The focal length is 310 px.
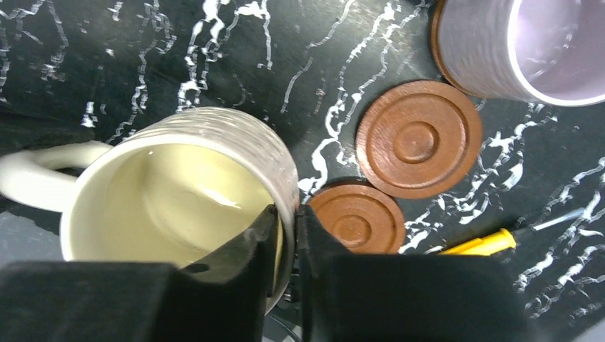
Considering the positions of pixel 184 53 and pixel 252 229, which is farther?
pixel 184 53

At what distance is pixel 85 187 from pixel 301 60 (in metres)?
0.20

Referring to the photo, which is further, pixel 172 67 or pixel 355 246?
pixel 355 246

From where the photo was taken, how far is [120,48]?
26.7 cm

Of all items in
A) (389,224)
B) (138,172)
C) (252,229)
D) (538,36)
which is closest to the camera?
(252,229)

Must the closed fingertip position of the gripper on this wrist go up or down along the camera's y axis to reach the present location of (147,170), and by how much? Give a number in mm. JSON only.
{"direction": "up", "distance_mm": 19}

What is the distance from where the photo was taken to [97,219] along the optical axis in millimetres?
133

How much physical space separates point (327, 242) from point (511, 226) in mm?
302

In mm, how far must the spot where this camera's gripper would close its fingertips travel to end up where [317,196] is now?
153

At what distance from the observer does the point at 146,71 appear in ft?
0.90

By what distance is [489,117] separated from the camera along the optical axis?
0.892 ft

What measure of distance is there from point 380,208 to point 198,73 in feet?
0.69

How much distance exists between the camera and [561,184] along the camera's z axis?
292 millimetres

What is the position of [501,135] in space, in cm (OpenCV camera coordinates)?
(18.0, -3.5, 27.7)

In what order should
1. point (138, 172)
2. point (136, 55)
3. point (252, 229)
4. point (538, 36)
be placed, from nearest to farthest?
1. point (252, 229)
2. point (138, 172)
3. point (538, 36)
4. point (136, 55)

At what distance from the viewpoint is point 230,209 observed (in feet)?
0.62

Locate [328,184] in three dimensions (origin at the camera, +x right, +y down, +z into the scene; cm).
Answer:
(2.5, 1.1, 30.6)

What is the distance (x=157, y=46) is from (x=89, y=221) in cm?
19.3

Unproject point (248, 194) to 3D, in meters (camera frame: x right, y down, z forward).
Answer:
(-0.033, 0.012, 0.186)

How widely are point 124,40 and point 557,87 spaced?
330 millimetres

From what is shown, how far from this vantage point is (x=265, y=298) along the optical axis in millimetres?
101

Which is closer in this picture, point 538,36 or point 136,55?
point 538,36

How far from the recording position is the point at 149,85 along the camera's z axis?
10.96 inches

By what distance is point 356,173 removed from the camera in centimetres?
30.0

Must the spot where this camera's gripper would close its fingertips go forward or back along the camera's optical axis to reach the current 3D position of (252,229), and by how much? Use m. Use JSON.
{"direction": "back", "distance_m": 0.042}

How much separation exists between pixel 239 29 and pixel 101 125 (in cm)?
16.5

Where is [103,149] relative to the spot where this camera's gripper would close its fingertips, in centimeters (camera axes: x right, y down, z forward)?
(-9.5, -3.1, 1.0)
